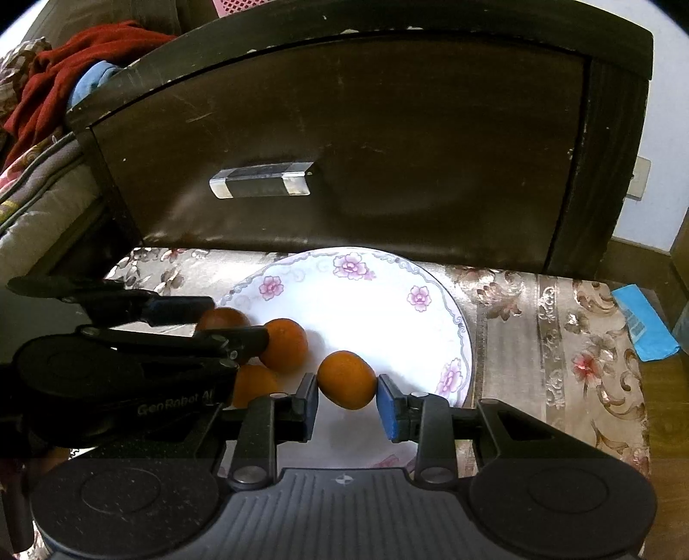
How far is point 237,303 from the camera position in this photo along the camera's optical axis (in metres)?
0.230

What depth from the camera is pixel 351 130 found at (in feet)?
0.619

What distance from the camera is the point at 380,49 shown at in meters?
0.141

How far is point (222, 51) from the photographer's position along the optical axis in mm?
157

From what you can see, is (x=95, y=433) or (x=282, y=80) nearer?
(x=95, y=433)

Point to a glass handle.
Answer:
[262,180]

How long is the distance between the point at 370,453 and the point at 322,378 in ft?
0.186

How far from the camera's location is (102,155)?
0.258 meters

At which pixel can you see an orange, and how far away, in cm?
(347,379), 13.3 cm

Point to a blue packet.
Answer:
(644, 323)

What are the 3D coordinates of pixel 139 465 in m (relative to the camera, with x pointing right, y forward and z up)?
(-0.044, 0.051, -0.034)

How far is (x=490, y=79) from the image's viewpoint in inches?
5.30

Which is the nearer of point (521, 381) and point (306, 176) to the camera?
point (521, 381)

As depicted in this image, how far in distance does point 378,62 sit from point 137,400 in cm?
20.3

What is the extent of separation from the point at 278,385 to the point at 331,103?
18.4 cm

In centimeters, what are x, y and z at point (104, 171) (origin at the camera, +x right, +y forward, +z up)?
(-29.1, 27.7, 15.9)

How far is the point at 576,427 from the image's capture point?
14.4cm

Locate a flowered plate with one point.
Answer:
[388, 276]

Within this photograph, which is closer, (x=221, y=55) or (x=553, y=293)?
(x=221, y=55)

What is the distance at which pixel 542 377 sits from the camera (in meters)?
0.173

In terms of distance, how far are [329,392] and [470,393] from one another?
9.5 centimetres
